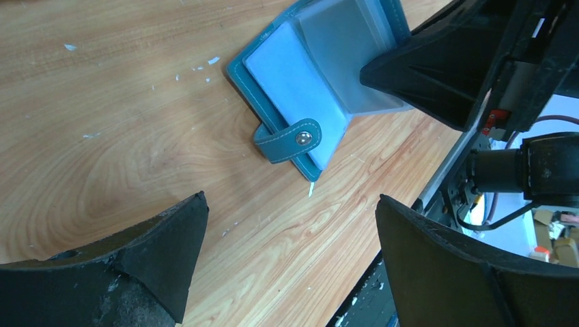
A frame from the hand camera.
Q: distance camera point column 128, row 242
Answer in cm.
A: I'd estimate 8.5 centimeters.
Q: distance camera point column 304, row 64
Answer in cm.
A: I'd estimate 21.7 centimeters.
Q: distance camera point column 157, row 161
Answer in cm.
A: I'd estimate 15.4 centimeters.
Q: distance camera point column 102, row 14
Answer in cm.
A: I'd estimate 13.9 centimeters.
Q: distance camera point column 295, row 80
Answer in cm.
A: I'd estimate 21.0 centimeters.
Q: distance camera point column 430, row 104
Answer in cm.
A: I'd estimate 18.7 centimeters.
